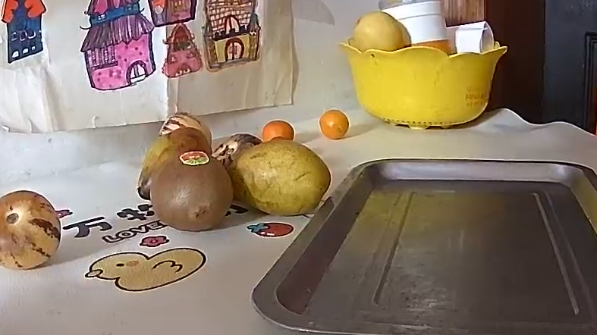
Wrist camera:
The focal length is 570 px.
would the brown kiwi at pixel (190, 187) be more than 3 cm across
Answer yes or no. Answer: yes
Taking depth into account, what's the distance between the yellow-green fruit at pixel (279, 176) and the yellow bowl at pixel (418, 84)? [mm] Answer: 310
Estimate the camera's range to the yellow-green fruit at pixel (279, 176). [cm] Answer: 38.6
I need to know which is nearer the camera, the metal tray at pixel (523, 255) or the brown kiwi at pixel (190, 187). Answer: metal tray
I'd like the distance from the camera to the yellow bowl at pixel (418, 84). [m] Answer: 0.622
